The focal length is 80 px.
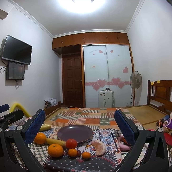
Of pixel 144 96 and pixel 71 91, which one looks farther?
pixel 71 91

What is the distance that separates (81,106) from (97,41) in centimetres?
232.8

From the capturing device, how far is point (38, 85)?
1.79 meters

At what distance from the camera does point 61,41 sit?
238.4cm

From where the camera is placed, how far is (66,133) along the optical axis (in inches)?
16.03

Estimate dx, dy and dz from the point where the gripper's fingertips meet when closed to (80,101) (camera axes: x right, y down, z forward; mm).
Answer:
(-177, 525, 2866)

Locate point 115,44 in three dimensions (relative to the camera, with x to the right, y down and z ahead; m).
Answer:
(0.931, -1.282, 2.206)

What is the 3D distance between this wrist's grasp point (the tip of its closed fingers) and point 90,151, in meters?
0.28

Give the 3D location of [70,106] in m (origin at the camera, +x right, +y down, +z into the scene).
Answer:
(-0.597, 0.772, 3.074)

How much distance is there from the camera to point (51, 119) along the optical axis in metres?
0.99

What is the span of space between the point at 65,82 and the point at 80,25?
212.2cm

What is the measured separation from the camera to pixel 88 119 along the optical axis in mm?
1018

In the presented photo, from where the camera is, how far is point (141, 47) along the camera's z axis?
58.57 inches

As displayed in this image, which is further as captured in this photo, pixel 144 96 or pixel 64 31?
pixel 64 31

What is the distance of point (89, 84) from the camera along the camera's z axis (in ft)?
7.80

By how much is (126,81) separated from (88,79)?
44.55 inches

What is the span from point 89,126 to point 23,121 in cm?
74.7

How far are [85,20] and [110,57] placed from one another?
131.0 centimetres

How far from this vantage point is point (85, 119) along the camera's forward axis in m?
1.04

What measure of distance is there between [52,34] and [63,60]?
114.8 centimetres

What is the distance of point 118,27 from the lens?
197.8 cm

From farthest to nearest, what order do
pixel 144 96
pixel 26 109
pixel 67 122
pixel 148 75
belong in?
pixel 144 96, pixel 148 75, pixel 26 109, pixel 67 122

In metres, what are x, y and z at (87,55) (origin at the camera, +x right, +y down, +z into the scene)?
(0.064, -0.925, 2.362)

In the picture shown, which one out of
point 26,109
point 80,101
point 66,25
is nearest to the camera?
point 26,109

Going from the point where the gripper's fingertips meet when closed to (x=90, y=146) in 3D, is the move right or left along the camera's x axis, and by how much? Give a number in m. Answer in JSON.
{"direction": "right", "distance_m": 0.038}

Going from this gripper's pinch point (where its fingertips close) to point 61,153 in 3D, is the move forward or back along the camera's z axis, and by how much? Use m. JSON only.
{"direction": "forward", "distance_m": 0.092}

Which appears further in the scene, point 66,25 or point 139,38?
point 66,25
